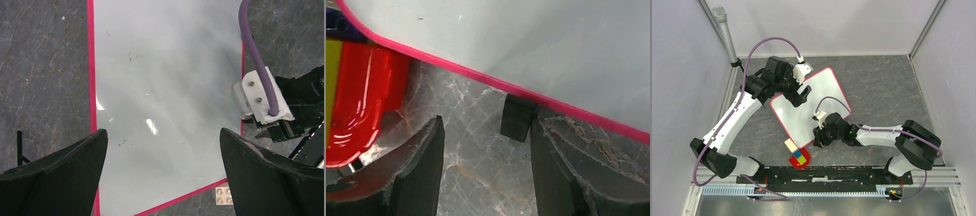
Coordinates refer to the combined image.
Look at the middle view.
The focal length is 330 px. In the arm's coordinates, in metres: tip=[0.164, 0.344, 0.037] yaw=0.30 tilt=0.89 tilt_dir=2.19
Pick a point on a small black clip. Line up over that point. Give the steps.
Small black clip: pixel (519, 118)
Spot straight below the gripper: (498, 119)
Error right in the image ~ 0.011 m
Error up in the image ~ 0.002 m
Image right, in the arm's axes = (cos(yaw), sin(yaw)) = (cos(0.30), sin(0.30)) = (0.955, 0.296)
Image up, in the arm's axes = (-sin(yaw), cos(yaw)) = (-0.296, 0.955)
Move = error right * image right + error up * image up = 0.011 * (0.955, 0.296) + 0.002 * (-0.296, 0.955) = (0.010, 0.005) m
Target = tip + move = (0.164, 0.344) + (0.010, 0.005) = (0.174, 0.349) m
Length of the move = sqrt(0.010**2 + 0.005**2) = 0.011 m
Already lined up (within 0.02 m)? 0.011 < 0.02, so yes
